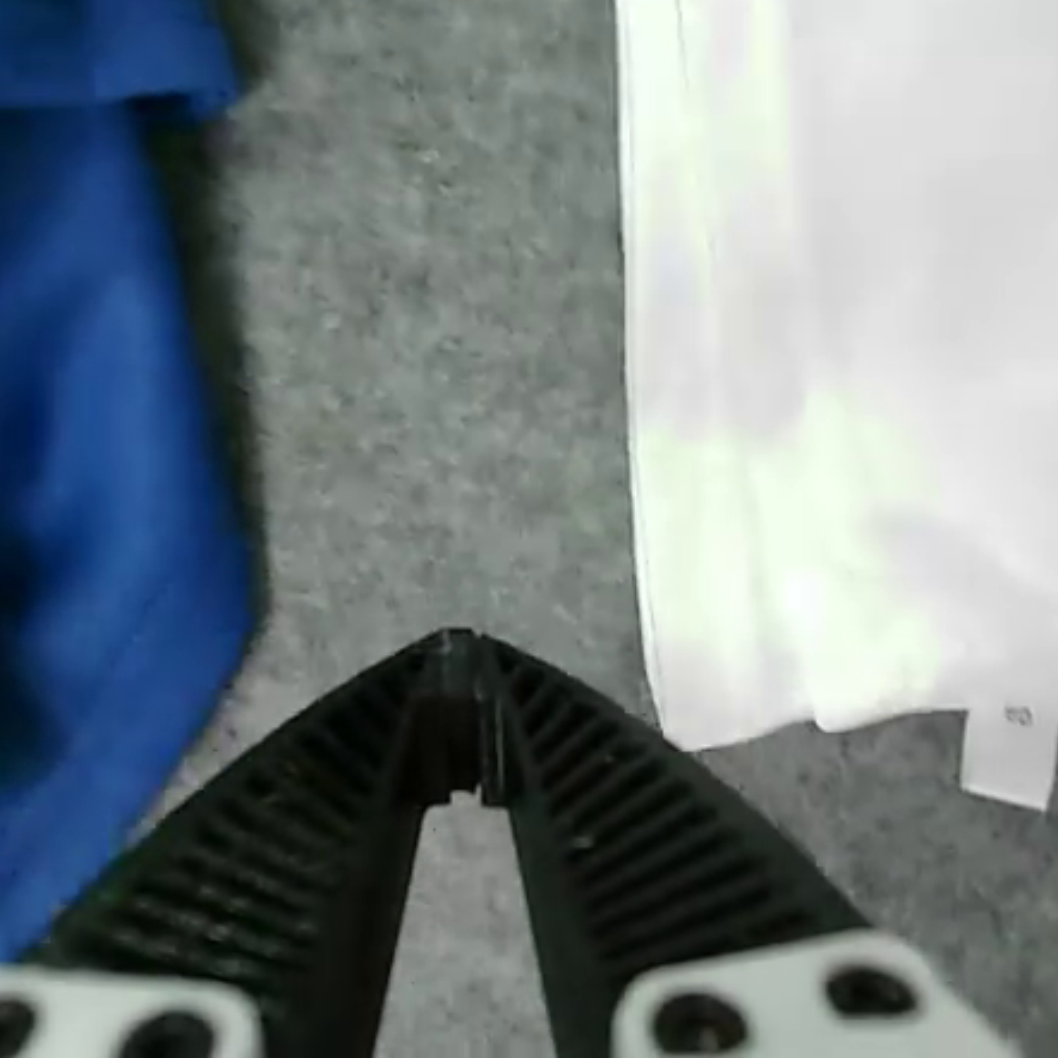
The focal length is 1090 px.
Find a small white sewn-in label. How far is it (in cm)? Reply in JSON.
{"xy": [1008, 740], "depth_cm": 18.5}
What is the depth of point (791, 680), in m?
0.182
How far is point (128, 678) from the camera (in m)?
0.168
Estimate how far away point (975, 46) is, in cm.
15.2
